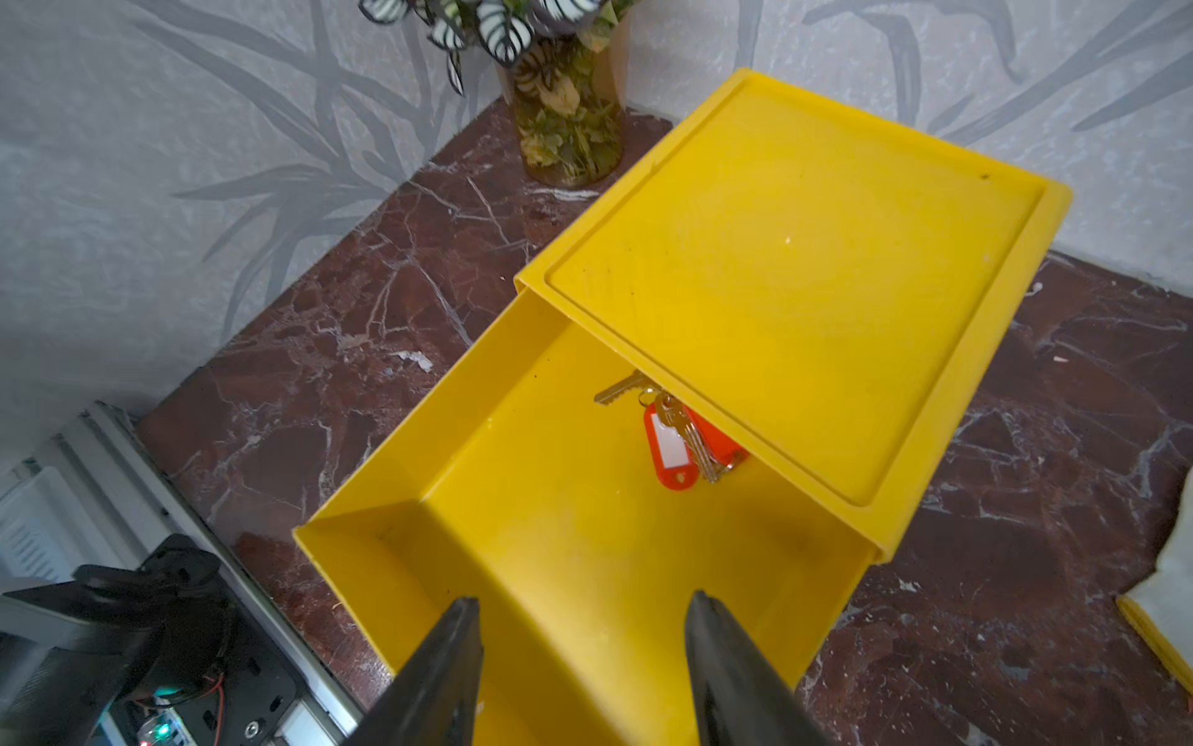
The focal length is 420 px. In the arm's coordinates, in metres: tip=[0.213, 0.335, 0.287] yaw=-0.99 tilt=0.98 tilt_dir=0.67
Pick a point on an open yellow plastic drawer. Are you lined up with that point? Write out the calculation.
Open yellow plastic drawer: at (581, 550)
Spot straight below the gripper: (620, 623)
Offset right in the picture ≈ -0.020 m
Offset up in the picture ≈ 0.032 m
Picture right, in the arm's axes = (cos(yaw), sin(yaw)) = (cos(-0.99), sin(-0.99)) = (0.549, -0.836)
Picture up, in the arm's axes = (-sin(yaw), cos(yaw)) = (0.836, 0.549)
Move = offset right · picture right + offset up · picture up = -0.020 · (0.549, -0.836) + 0.032 · (0.836, 0.549) = (0.016, 0.034) m
New position = tip + move = (0.213, 0.335) + (0.016, 0.034) = (0.229, 0.369) m
Length of the move = √(0.016² + 0.034²) = 0.038 m
Lined up (within 0.02 m)? 0.038 ≥ 0.02, so no
